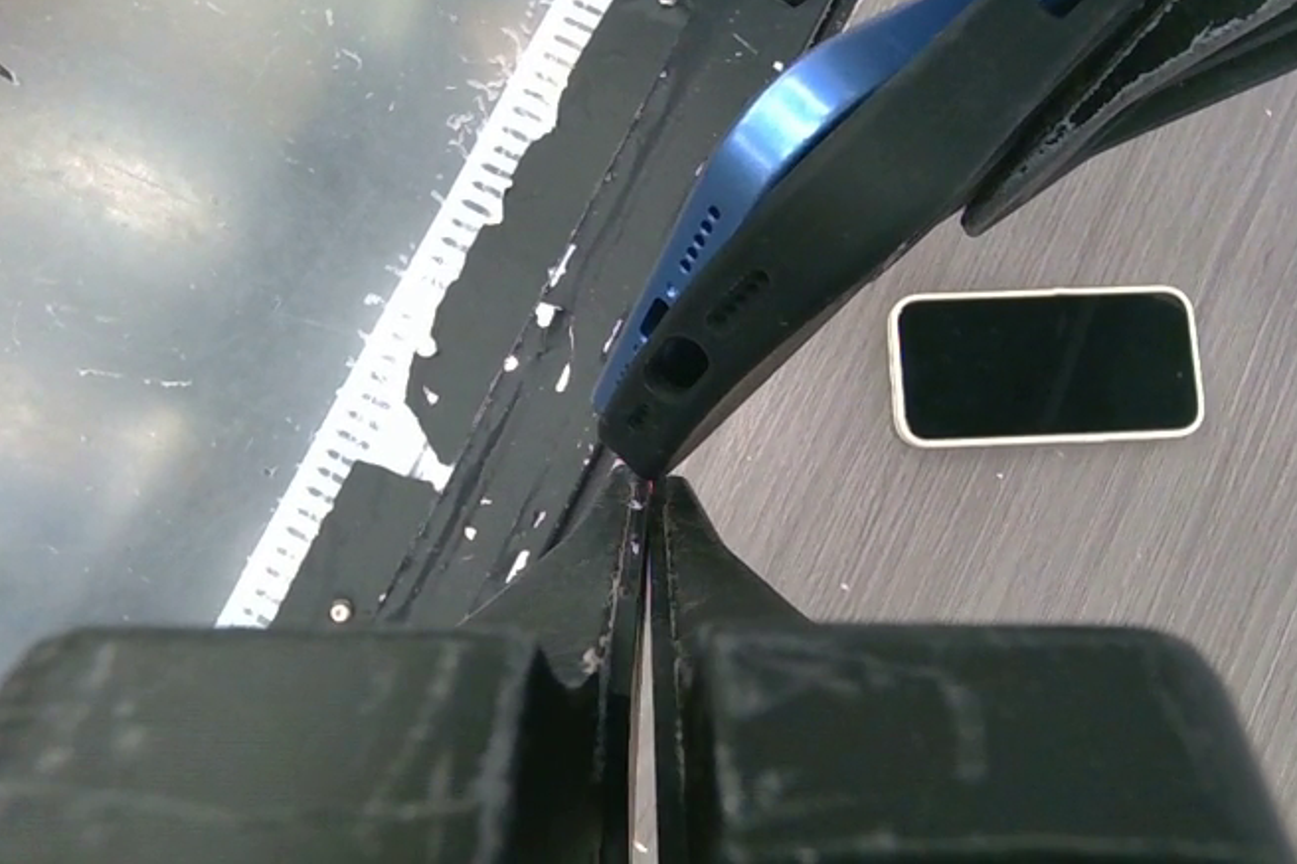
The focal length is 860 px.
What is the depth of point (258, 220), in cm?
43.6
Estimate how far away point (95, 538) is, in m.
0.421
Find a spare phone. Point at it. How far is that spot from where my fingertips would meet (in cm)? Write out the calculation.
Where the fingertips would meet: pixel (647, 489), depth ≈ 14.9 cm
Spare phone: pixel (1044, 366), depth ≈ 41.9 cm
Forward = object depth - fingertip depth = 41.9 - 14.9 = 27.0 cm
Right of the fingertips ≈ 19.0 cm
Down from the fingertips ≈ -2.9 cm
Distance = √(forward² + right² + down²) = √(27.0² + 19.0² + (-2.9)²) = 33.1 cm
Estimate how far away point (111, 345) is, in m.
0.430
